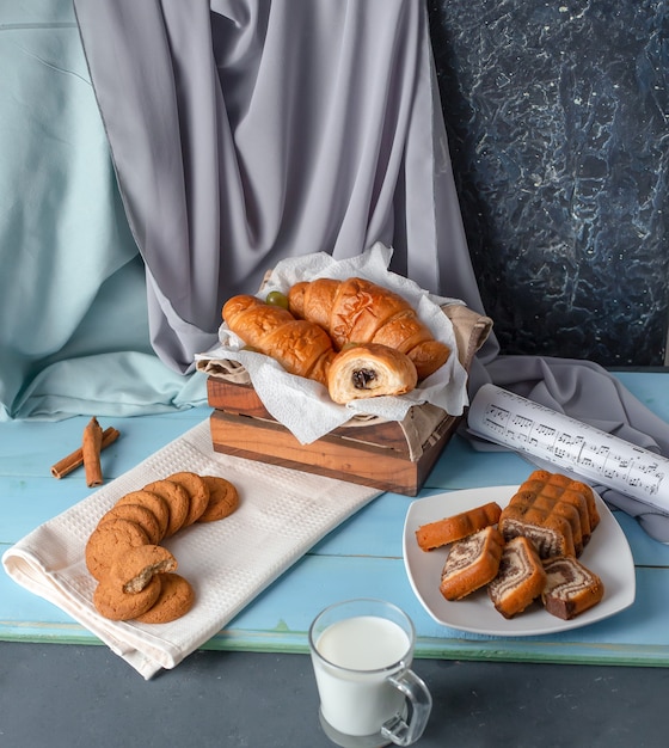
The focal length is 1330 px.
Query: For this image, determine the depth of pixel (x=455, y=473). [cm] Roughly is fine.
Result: 137 centimeters
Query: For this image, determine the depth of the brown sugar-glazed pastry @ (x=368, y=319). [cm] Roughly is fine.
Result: 136 centimeters
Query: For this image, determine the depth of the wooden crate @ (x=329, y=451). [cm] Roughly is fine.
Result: 134 centimeters
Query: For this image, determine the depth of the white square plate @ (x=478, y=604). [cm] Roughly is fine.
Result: 116 centimeters
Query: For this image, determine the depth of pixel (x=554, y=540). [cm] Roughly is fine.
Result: 117 centimeters
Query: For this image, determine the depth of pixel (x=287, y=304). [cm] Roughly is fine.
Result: 143 centimeters
